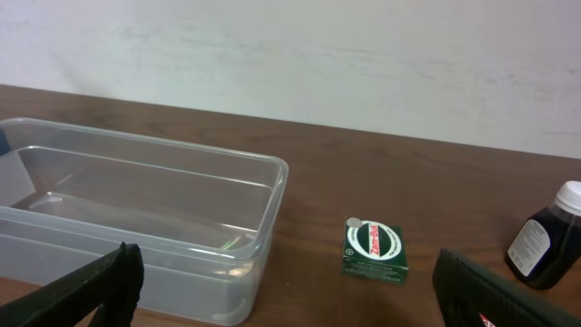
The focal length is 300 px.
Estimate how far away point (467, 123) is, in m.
0.565
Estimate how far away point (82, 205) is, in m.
0.354
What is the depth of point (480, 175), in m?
0.494
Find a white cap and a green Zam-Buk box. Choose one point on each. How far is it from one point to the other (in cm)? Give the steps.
White cap: pixel (567, 200), depth ≈ 26.6 cm
Green Zam-Buk box: pixel (374, 252), depth ≈ 29.2 cm
Difference across the image ≈ 17.8 cm
Depth difference = 29.2 - 26.6 = 2.6 cm
Straight-line distance = sqrt(difference across the image^2 + depth difference^2) = sqrt(17.8^2 + 2.6^2) = 18.0 cm
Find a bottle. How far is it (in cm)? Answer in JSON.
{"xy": [543, 252], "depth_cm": 28.3}
